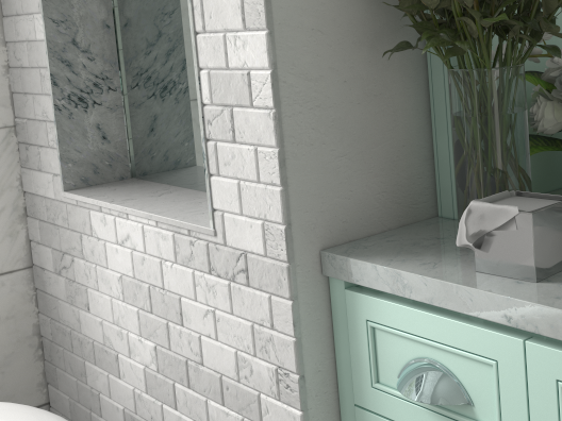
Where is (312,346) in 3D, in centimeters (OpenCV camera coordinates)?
(6, 24, 170)

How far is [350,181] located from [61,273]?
107 centimetres

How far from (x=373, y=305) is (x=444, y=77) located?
46 centimetres

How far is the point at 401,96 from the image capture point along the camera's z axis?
1754mm

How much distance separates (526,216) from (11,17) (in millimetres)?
1614

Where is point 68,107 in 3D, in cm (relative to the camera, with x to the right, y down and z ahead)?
(-52, -25, 236)

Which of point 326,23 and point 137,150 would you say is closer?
point 326,23

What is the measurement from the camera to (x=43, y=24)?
7.57ft

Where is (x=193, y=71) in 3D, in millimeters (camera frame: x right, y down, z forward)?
(-198, -314, 2144)

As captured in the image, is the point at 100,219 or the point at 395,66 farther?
the point at 100,219

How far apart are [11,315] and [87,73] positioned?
0.71 metres

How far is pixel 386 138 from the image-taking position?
1.74m

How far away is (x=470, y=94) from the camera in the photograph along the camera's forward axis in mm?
1516

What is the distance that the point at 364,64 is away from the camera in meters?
1.69

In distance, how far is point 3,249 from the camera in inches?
103

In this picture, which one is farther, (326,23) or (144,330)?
(144,330)

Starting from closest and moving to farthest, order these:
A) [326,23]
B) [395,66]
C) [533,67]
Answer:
1. [326,23]
2. [395,66]
3. [533,67]

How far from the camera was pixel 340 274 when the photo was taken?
1648mm

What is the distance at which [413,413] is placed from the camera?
157cm

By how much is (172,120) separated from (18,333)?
81cm

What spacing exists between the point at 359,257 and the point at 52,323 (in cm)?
126

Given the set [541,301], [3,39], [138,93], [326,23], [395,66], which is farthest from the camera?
[3,39]

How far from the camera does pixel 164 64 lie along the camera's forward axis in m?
2.25
